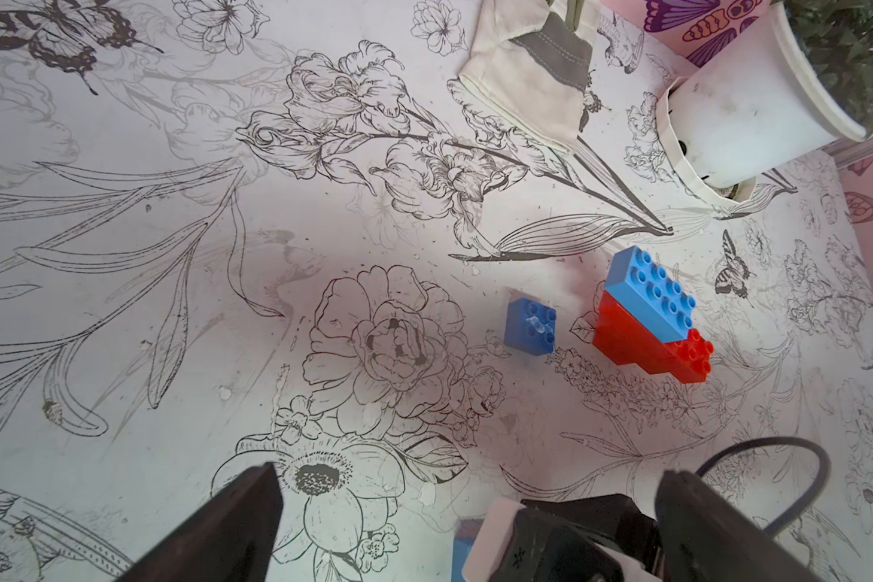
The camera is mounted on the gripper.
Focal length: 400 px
claw tip to the small blue square brick at pixel x=532, y=320 distance: 20.3 cm
